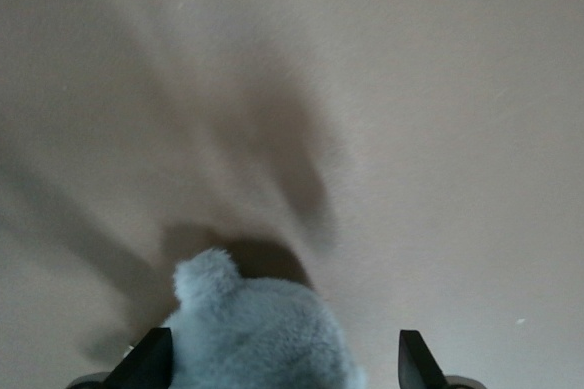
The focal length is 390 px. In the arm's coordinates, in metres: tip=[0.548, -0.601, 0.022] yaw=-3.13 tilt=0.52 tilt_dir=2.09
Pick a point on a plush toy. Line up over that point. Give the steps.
Plush toy: at (262, 361)
Spot straight below the gripper: (272, 306)
Offset right in the picture ≈ -0.012 m
Offset up in the picture ≈ 0.021 m, after correcting for the viewing angle (in raw pixels, the point is below the landing spot)
Picture right, in the arm's axes = (cos(yaw), sin(yaw)) = (cos(-3.13), sin(-3.13)) = (-1.000, -0.012)
Picture up, in the arm's axes = (-sin(yaw), cos(yaw)) = (0.012, -1.000)
Move = offset right · picture right + offset up · picture up = -0.012 · (-1.000, -0.012) + 0.021 · (0.012, -1.000) = (0.012, -0.021) m
New position = tip + move = (0.548, -0.601) + (0.012, -0.021) = (0.560, -0.622) m
Distance to move = √(0.012² + (-0.021)²) = 0.024 m
Lined up before the move (within 0.02 m)? 0.024 ≥ 0.02, so no
